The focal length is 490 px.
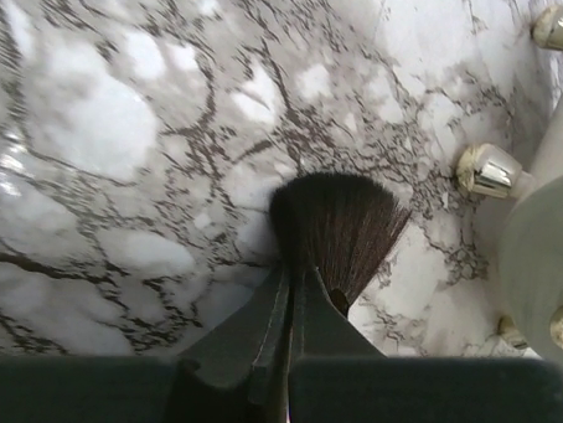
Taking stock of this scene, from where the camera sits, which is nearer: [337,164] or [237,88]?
[237,88]

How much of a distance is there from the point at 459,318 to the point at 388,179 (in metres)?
0.122

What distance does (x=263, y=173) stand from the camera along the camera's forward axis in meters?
0.142

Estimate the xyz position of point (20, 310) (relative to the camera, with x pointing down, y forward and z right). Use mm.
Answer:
(20, 100, -52)

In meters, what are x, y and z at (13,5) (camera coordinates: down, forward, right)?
(-0.037, 0.091, -0.048)

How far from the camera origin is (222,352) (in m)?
0.082

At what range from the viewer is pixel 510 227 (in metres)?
0.221

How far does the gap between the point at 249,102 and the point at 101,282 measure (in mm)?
60

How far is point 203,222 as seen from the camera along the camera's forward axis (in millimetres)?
129

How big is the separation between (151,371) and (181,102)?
0.307 ft

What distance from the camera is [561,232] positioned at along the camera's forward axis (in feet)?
0.663

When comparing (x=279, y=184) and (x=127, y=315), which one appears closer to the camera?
(x=127, y=315)

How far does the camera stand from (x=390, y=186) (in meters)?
0.193

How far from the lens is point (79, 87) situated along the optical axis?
0.101 meters

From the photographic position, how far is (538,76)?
309mm

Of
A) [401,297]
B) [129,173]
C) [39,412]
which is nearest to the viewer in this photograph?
[39,412]

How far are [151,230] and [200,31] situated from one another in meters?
0.049

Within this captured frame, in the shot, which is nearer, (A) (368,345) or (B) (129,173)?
(A) (368,345)

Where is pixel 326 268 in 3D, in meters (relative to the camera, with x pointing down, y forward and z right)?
(0.018, 0.154, 0.015)

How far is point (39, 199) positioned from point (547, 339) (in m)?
0.258

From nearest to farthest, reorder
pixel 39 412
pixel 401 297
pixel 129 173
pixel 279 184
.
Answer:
pixel 39 412
pixel 129 173
pixel 279 184
pixel 401 297

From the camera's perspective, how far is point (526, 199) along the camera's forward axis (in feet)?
0.677

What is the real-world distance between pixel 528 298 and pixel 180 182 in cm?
20.8
